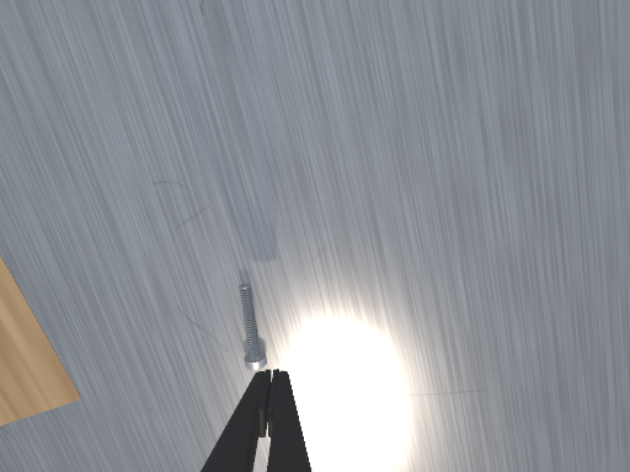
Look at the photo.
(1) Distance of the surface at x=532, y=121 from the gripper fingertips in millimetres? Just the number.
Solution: 111
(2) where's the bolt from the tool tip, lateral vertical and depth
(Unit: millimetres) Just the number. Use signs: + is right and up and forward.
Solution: -9, 1, 28
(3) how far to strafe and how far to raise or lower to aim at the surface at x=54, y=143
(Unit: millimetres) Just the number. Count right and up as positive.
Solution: -68, 62
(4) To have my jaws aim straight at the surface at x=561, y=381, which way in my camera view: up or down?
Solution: down
